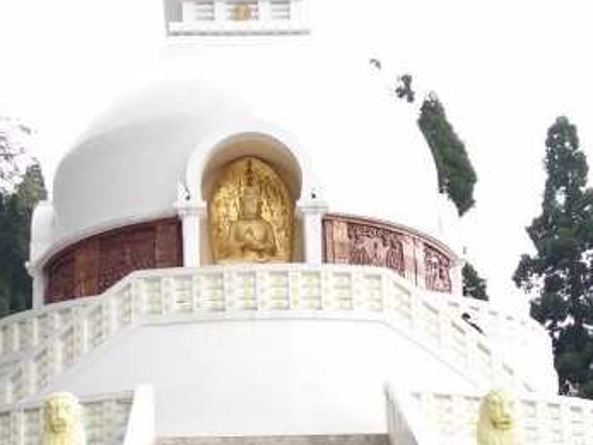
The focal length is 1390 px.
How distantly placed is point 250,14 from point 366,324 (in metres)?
12.0

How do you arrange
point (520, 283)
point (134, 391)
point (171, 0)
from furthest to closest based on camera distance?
1. point (520, 283)
2. point (171, 0)
3. point (134, 391)

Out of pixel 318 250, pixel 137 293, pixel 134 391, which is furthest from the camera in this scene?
pixel 318 250

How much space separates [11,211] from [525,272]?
21189 mm

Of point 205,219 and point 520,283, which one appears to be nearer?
point 205,219

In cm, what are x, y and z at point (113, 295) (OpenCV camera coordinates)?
(-260, 103, 1970)

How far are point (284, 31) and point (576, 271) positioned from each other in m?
15.8

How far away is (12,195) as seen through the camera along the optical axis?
56.8m

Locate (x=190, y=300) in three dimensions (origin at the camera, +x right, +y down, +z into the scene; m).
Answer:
(-1.50, 1.10, 19.60)

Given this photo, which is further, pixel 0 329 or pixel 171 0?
pixel 171 0

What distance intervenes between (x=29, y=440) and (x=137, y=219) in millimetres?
8973

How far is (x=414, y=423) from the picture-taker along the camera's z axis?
615 inches

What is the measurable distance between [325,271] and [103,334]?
3.27 metres

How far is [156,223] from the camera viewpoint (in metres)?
25.2

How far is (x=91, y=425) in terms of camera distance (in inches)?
653

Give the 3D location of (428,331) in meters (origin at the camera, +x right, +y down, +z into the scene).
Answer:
(1.88, 1.55, 19.90)

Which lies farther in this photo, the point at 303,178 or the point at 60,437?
the point at 303,178

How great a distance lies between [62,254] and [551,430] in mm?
11812

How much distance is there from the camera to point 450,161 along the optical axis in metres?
43.9

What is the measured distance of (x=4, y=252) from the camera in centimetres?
5174

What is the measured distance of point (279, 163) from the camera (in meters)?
25.8

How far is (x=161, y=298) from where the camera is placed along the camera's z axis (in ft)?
64.5

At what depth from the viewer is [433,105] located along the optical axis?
45.7 m
